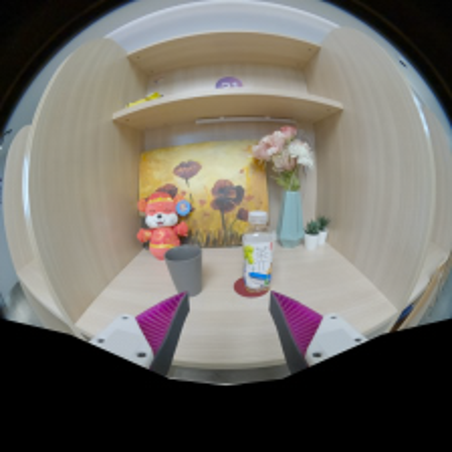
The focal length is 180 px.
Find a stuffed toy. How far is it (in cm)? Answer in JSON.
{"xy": [160, 208], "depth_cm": 55.0}
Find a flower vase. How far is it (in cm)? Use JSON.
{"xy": [291, 231], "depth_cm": 58.3}
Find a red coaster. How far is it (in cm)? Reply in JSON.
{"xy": [239, 285], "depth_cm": 42.0}
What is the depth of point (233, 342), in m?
0.256
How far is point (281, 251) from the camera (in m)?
0.601
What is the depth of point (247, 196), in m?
0.630
